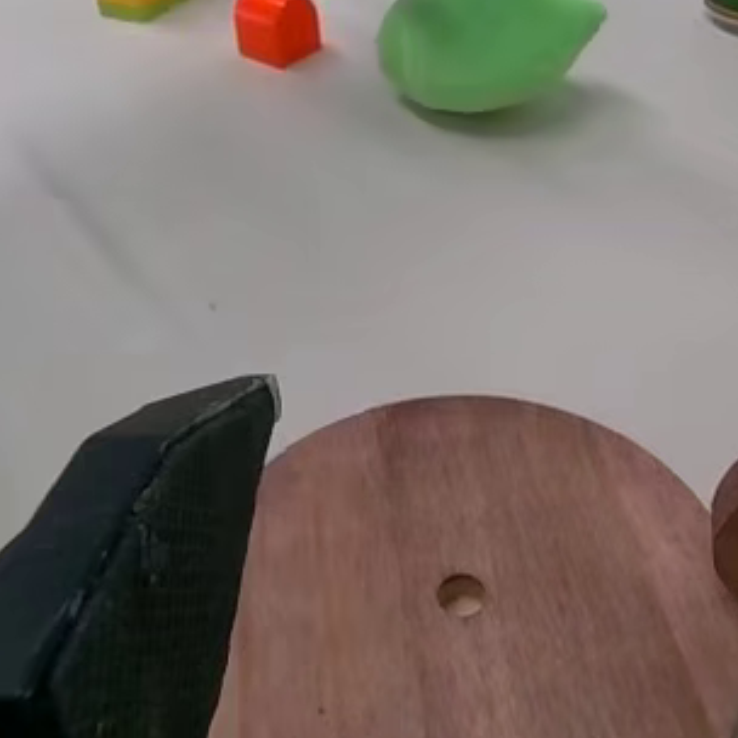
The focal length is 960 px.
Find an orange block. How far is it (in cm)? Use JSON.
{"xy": [273, 18], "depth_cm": 48.0}
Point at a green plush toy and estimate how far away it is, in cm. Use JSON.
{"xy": [474, 37], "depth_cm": 41.7}
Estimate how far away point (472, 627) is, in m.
0.224
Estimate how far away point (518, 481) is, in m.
0.260
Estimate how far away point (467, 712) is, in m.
0.208
